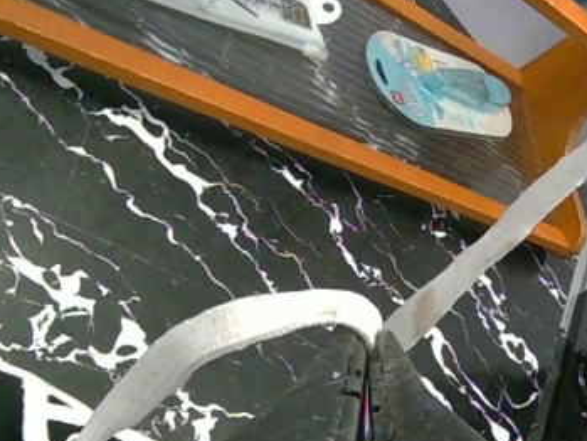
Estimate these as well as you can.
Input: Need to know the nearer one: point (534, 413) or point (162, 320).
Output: point (162, 320)
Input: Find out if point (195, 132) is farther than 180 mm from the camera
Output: yes
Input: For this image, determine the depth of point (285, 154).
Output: 446 mm
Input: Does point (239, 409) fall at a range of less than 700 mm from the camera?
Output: yes
